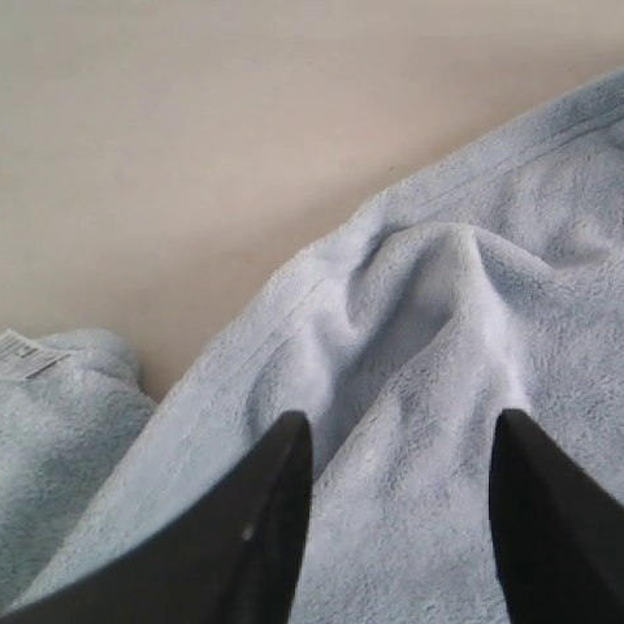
Question: How far apart are the jaw tips and the tag (centimetres)? Round it. Use a full sentence.
Answer: The distance separating the tag from the fingertips is 26 centimetres.

Question: sideways move needed to align with the towel at (606, 269) (centimetres)? Round it. Use a full sentence.
Answer: To line the gripper up with the towel at (606, 269), it needs to move 9 centimetres right.

Question: Robot self-check: advance 30 centimetres in gripper direction; still short of the towel at (606, 269)? Return a boolean.
Answer: false

